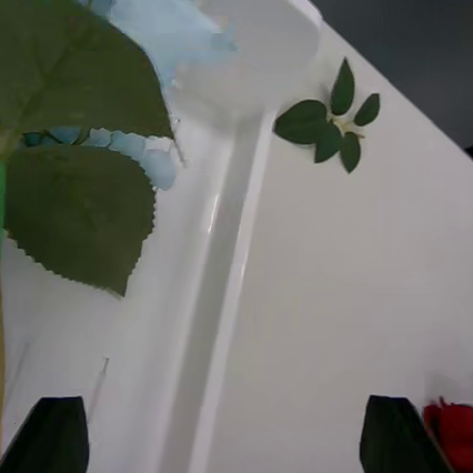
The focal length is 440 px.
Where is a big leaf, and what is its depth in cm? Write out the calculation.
Position in the image: (342, 96)
Endpoints: (340, 114), (346, 60)
Size in pixels = sqrt((346 - 340)**2 + (114 - 60)**2) = 54 px
Real size ~ 5.7 cm
Depth = focal length * real size / size in pixels = 440 * 5.7 / 54 = 46.4 cm
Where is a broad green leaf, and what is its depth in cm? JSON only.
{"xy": [301, 122], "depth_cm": 44.2}
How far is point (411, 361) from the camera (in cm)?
48.0
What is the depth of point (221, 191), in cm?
34.4
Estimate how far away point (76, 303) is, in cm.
26.8
